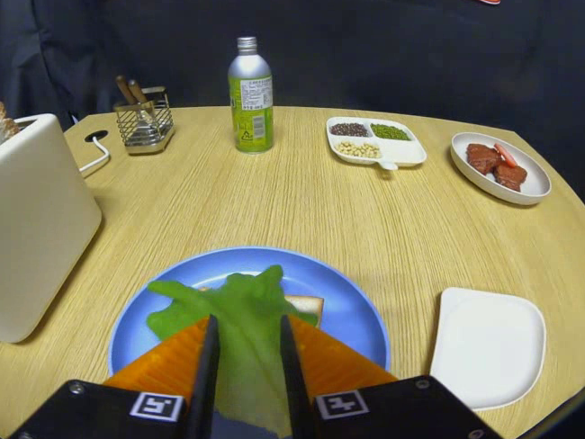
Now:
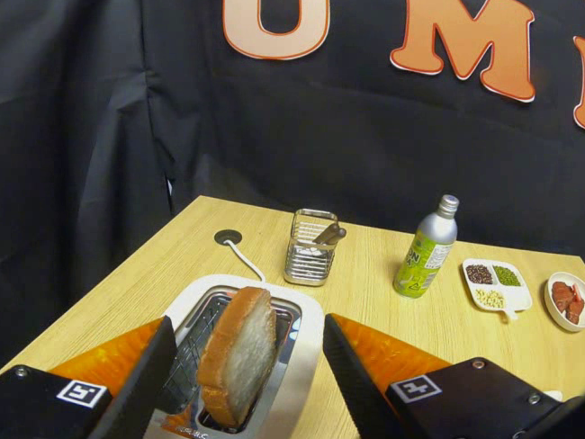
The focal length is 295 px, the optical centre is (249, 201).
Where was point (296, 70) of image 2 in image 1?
out of view
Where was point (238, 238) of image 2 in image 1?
[103, 135]
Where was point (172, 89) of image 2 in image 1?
[63, 40]
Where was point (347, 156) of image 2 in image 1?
[206, 53]
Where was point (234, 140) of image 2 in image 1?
[116, 67]
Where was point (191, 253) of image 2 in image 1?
hidden
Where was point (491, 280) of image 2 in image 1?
[365, 134]
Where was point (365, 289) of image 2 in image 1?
[204, 150]
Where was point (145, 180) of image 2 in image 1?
hidden
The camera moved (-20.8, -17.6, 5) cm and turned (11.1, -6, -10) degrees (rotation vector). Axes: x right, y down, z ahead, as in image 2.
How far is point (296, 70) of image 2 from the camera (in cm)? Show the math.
Same point in image 1: out of view, so can't triangulate
Estimated depth ≈ 63.4 cm
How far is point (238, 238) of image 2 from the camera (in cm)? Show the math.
Same point in image 1: (103, 135)
Lens distortion: too large to triangulate
Estimated depth ≈ 58.4 cm
